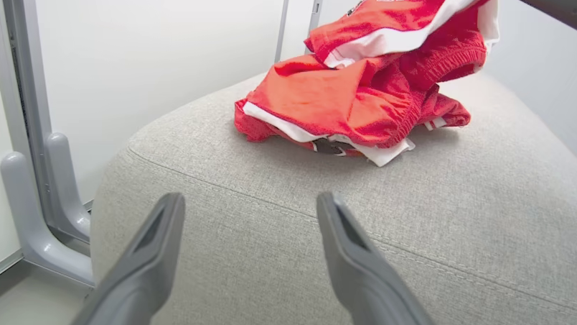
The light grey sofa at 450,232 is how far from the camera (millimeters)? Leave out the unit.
268

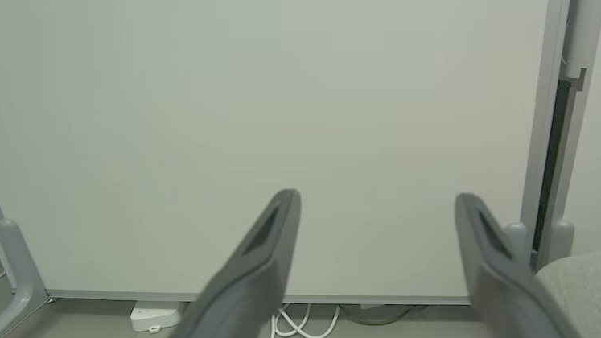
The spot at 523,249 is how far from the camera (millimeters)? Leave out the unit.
611

